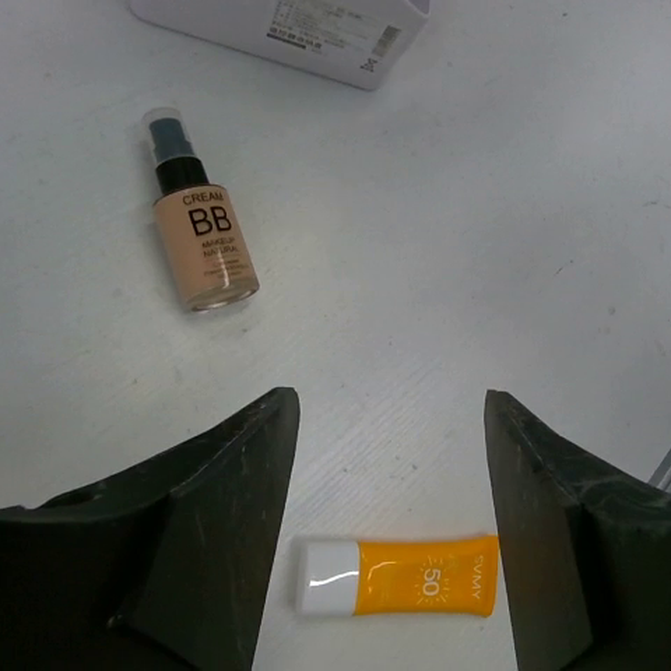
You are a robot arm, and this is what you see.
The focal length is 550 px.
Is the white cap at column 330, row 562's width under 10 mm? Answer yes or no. no
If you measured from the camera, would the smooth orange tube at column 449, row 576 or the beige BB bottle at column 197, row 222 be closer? beige BB bottle
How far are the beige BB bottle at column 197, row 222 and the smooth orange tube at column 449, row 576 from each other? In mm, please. 220
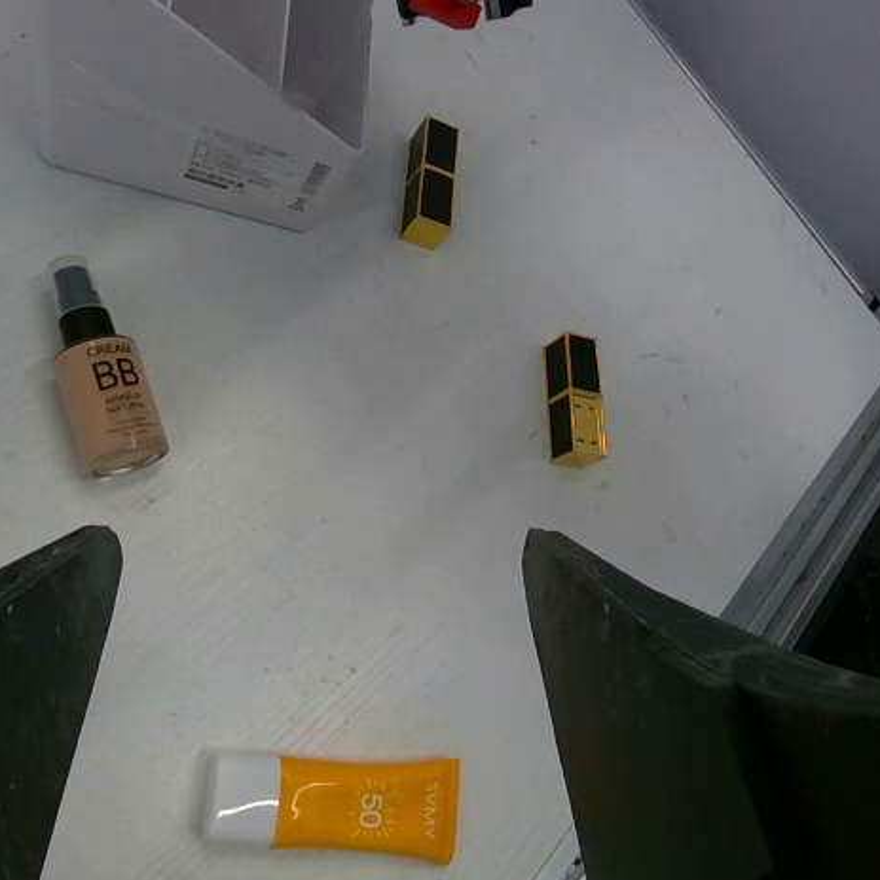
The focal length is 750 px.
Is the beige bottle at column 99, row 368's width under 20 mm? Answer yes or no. no
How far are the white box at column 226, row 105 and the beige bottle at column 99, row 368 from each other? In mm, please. 124
